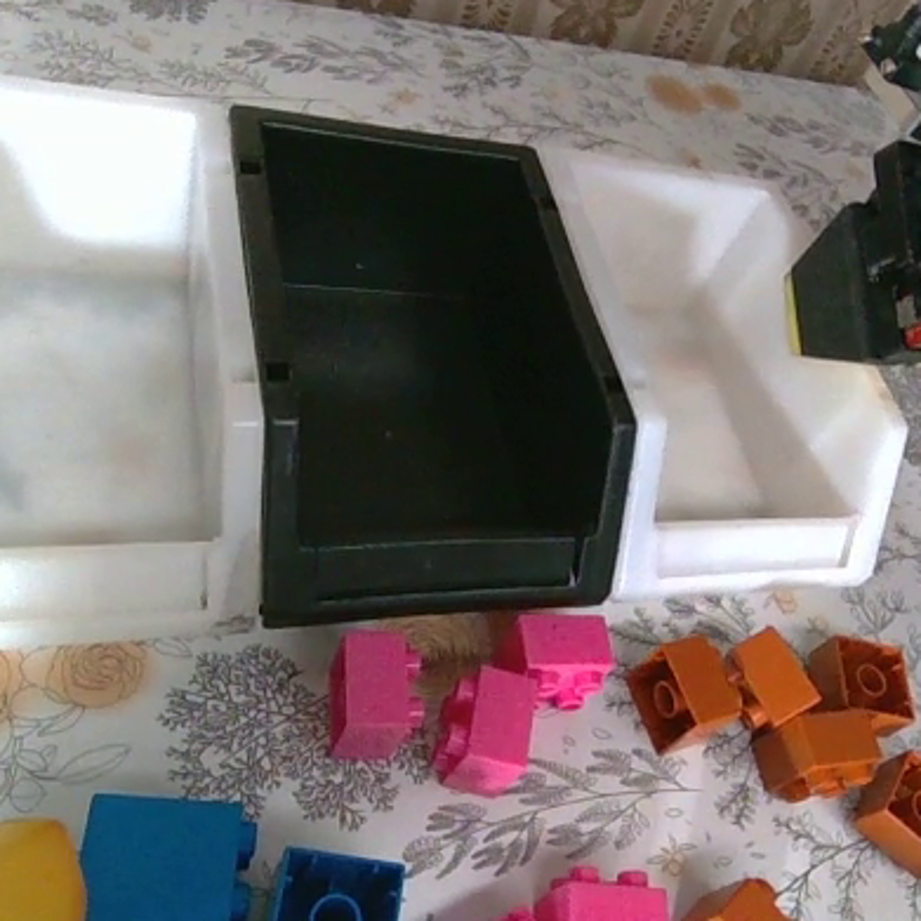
Prompt: From which side should air be blown at the orange-brown bricks located at x=780, y=712 to move it toward the photo's middle, right or left?
Response: right

Prompt: If the blue bricks located at x=321, y=919 rolls and bumps the pink bricks located at x=484, y=721, does the pink bricks located at x=484, y=721 get pushed right or left as the camera sees it?
Response: right

Prompt: Going from the bottom of the image toward the top, which do you get to later: the pink bricks located at x=484, y=721 or the blue bricks located at x=321, y=919?
Response: the pink bricks

Prompt: Pulling a string tight with the orange-brown bricks located at x=780, y=712 as the anchor and the pink bricks located at x=484, y=721 as the far end, which way does it stretch in the image, left or right?
Response: left

